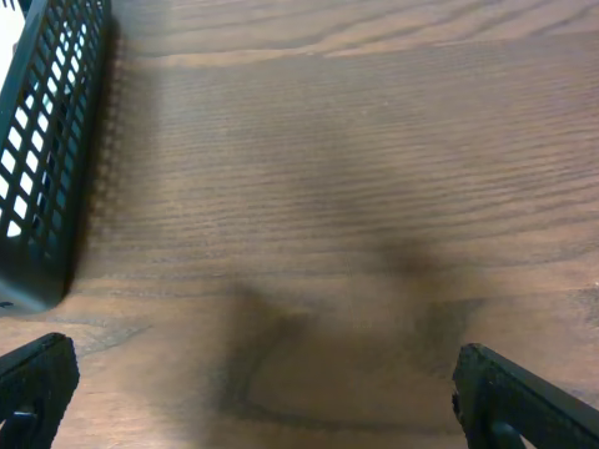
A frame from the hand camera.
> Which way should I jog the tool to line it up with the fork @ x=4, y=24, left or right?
Left.
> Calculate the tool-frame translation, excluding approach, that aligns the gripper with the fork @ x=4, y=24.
202 millimetres to the left and 82 millimetres up.
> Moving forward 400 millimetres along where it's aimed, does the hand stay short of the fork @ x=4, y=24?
No.
